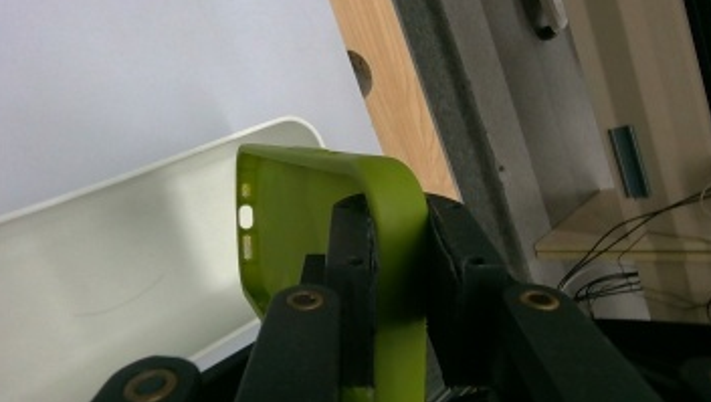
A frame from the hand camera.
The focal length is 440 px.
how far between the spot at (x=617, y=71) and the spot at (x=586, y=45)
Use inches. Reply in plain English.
Straight-line distance, the spot at (x=617, y=71) to the spot at (x=586, y=45): 4.4 inches.
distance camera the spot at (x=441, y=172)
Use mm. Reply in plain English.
The spot at (x=441, y=172) sits 484 millimetres from the camera.
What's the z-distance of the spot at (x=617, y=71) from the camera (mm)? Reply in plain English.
The depth of the spot at (x=617, y=71) is 1181 millimetres.
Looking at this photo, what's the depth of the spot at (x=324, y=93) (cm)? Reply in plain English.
Relative to the camera, the spot at (x=324, y=93) sits at a depth of 38.0 centimetres.
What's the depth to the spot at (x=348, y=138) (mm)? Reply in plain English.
In this image, the depth of the spot at (x=348, y=138) is roughly 391 millimetres.
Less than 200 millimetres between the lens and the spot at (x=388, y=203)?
yes
